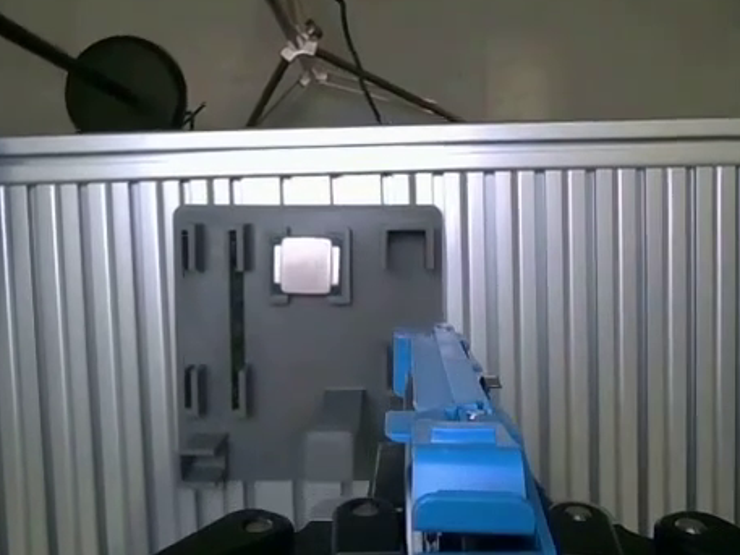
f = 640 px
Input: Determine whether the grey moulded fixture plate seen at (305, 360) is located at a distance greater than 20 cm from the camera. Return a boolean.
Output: True
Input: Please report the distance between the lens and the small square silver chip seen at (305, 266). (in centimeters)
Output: 48.4 cm.
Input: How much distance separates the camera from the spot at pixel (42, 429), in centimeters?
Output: 50.9 cm.
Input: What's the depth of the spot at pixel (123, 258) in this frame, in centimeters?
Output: 50.6 cm.
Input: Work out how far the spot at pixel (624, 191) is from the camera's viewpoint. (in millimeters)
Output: 503 mm.
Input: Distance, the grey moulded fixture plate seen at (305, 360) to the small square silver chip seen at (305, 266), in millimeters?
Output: 73 mm.
